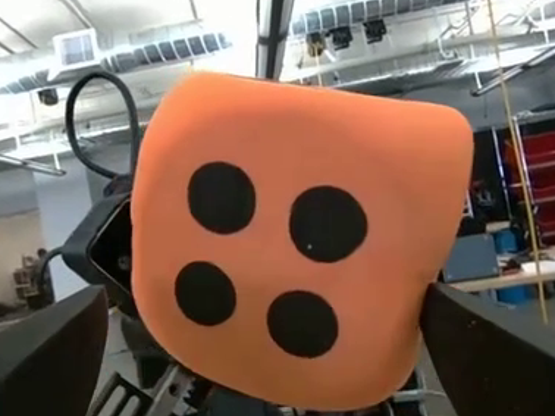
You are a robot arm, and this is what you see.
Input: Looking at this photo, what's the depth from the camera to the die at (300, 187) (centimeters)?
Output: 10.3
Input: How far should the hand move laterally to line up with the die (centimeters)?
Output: right: 0.8
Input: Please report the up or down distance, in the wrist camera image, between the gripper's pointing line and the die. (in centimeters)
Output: up: 2.6
